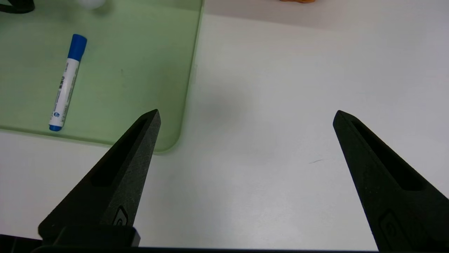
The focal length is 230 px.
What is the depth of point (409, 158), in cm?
33.5
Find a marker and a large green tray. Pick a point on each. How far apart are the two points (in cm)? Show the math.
Marker: pixel (78, 39), depth ≈ 33.4 cm
Large green tray: pixel (139, 32), depth ≈ 35.2 cm
Gap in the image plane ≈ 8.6 cm
Depth gap = 35.2 − 33.4 = 1.8 cm
Straight-line distance = √(gap in the image plane² + depth gap²) = √(8.6² + 1.8²) = 8.8 cm
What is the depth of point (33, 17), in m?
0.35
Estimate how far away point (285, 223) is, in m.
0.32
